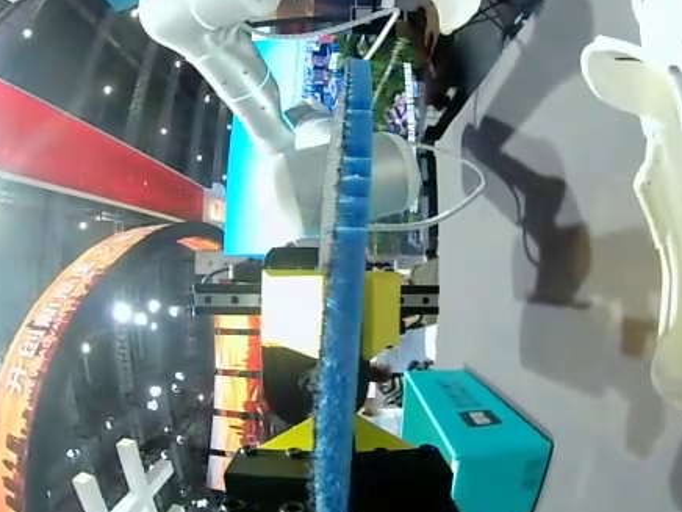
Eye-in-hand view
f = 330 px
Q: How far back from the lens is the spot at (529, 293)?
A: 1.4ft or so.
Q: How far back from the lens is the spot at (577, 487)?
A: 0.8ft or so.
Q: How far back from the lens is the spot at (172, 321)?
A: 19.9ft or so.
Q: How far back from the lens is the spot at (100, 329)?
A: 13.9ft or so.
